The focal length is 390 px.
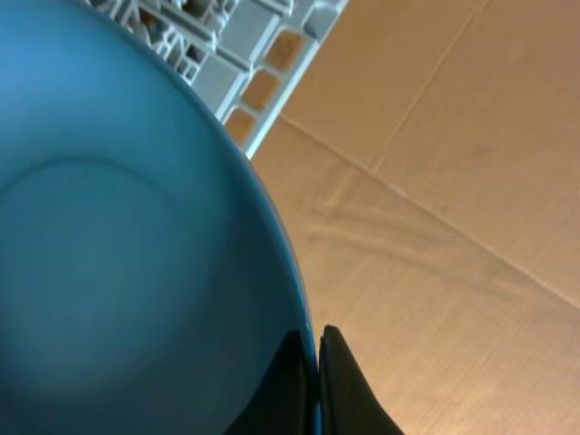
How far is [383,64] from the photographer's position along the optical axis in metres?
0.45

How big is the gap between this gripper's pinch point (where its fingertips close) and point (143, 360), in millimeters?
70

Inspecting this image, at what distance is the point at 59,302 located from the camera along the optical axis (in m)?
0.14

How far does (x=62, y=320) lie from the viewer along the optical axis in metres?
0.14

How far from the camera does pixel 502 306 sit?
40.4 centimetres

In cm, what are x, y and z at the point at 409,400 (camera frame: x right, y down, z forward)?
(13.6, 20.8, 44.0)

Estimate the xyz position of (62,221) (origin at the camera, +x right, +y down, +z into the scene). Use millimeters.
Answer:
(-77, 1, 136)

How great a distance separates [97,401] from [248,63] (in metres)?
0.24

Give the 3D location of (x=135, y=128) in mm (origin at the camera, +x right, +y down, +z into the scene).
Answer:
(-47, -27, 121)

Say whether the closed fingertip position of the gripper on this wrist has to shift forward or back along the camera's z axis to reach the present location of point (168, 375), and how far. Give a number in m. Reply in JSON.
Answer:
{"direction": "forward", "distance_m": 0.041}

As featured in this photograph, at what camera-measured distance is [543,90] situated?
389mm

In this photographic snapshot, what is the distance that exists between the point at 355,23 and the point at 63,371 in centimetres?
45.4

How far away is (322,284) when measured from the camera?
1.558 feet

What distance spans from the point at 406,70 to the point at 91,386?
16.73 inches

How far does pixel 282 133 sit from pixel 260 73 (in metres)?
0.13

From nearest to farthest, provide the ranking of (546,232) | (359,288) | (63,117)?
(63,117)
(546,232)
(359,288)

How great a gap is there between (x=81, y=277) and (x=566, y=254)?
0.43 m

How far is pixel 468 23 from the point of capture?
0.41 meters

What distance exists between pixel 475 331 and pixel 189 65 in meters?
0.39

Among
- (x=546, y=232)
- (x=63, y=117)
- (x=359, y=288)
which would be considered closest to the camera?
(x=63, y=117)

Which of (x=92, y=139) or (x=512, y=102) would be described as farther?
(x=512, y=102)

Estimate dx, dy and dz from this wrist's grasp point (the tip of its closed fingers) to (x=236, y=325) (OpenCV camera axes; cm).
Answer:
(-2.0, 0.0, 2.9)

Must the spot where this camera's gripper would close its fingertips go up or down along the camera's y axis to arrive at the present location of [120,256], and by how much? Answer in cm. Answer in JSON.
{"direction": "up", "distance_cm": 2.1}

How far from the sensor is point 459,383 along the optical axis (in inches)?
16.53

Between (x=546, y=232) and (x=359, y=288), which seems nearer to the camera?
(x=546, y=232)

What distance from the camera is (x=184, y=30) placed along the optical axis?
282 millimetres

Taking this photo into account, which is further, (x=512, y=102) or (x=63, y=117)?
(x=512, y=102)
